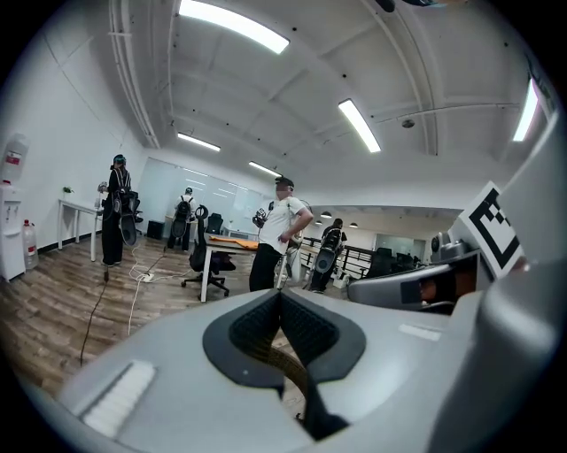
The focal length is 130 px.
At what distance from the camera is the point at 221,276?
2.299m

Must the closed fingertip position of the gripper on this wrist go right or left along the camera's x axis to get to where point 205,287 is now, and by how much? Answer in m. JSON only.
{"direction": "left", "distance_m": 0.918}

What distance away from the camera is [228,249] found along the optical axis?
155.6cm

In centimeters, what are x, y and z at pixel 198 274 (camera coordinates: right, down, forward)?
(-147.2, 89.8, 207.8)

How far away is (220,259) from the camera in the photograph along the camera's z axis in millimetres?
1634

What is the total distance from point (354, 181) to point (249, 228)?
4.310 meters

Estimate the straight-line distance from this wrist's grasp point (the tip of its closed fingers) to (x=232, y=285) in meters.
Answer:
2.385

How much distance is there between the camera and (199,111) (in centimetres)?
281.3

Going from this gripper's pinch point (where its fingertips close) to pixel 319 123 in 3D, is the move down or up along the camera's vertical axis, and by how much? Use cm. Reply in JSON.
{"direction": "up", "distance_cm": 262.4}

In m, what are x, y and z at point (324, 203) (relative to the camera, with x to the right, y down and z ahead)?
(1.541, -0.756, 4.518)

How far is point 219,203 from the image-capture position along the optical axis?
4.729 metres

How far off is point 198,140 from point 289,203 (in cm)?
349.7

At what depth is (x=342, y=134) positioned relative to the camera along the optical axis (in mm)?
2958

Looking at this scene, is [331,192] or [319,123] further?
[331,192]

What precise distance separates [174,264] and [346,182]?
499.8 centimetres

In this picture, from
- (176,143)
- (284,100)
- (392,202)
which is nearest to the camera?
(284,100)

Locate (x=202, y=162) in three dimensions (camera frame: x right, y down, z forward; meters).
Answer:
(-2.830, -2.259, 4.179)

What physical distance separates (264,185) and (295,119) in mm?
3258

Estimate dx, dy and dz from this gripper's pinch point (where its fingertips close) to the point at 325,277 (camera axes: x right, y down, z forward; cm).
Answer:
(94.5, 107.4, 253.9)

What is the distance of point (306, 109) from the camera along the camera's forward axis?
248.7 centimetres

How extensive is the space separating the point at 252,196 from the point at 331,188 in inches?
126.32

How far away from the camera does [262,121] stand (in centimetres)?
319.6

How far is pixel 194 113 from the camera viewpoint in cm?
281.9

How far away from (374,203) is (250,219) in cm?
451.9

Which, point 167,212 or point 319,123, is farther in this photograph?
point 167,212

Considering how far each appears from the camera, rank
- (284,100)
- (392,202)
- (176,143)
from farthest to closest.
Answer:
1. (176,143)
2. (392,202)
3. (284,100)

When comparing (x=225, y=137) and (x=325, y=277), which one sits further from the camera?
(x=225, y=137)
